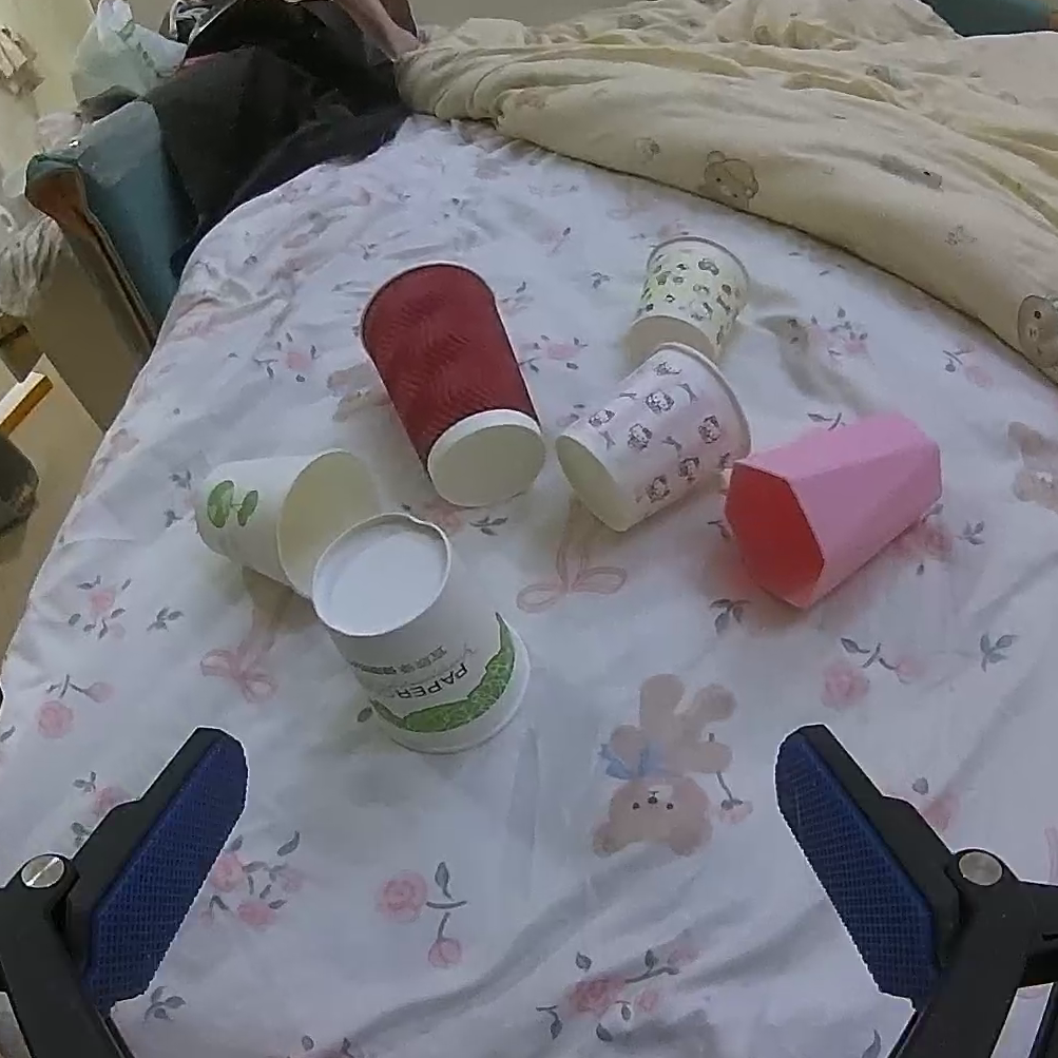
1. Can you tell whether the ribbed red cup at (434, 334) is broader than 3.4 cm? True or false?
True.
2. what is distance of the pink cup at (814, 506) to the camera
Tell me briefly.
About 23.2 cm from the camera.
3. Depth check: which is nearer the camera, the white bedsheet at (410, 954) or the ribbed red cup at (434, 334)? Answer in a sentence.
The white bedsheet is in front.
